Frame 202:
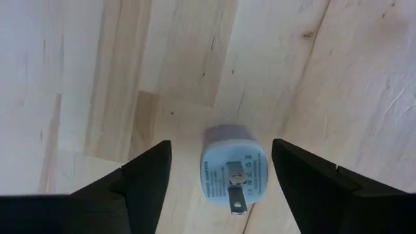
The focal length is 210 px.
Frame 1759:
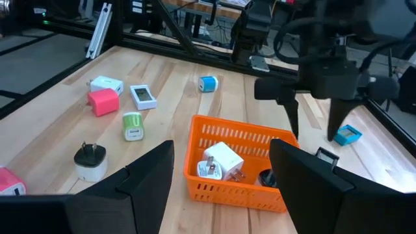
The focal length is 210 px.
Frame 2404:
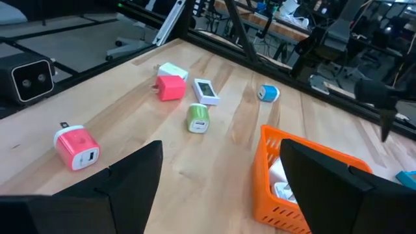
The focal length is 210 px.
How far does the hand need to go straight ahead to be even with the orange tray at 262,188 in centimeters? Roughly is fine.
Looks like 8 centimetres.

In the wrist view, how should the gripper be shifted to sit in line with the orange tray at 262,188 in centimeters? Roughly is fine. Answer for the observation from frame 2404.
That's 5 centimetres right and 9 centimetres down.

